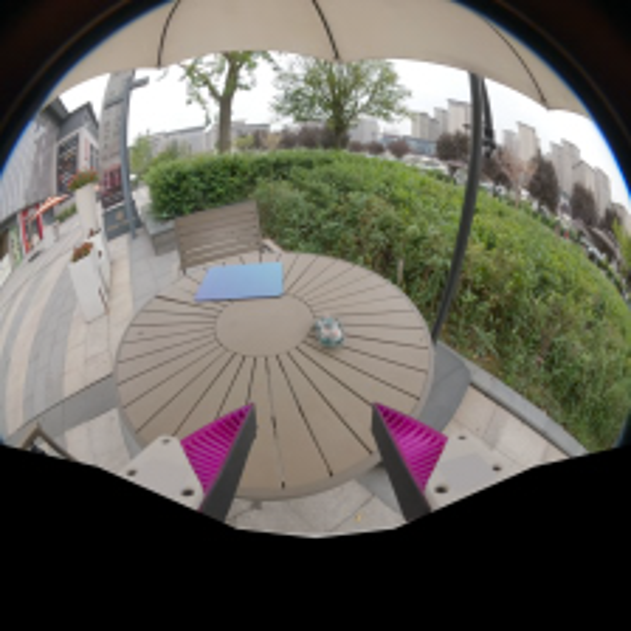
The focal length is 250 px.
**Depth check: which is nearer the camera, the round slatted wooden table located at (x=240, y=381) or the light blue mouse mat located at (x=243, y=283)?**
The round slatted wooden table.

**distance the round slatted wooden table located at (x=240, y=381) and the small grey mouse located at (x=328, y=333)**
20.6cm.

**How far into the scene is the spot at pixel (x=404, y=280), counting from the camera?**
187.9cm.

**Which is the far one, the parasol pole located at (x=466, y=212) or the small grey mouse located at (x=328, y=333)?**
The parasol pole.

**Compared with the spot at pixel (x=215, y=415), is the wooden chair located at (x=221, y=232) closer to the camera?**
Nope.

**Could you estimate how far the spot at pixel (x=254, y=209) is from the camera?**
128.0cm.

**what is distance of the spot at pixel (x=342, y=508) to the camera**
85.4cm.

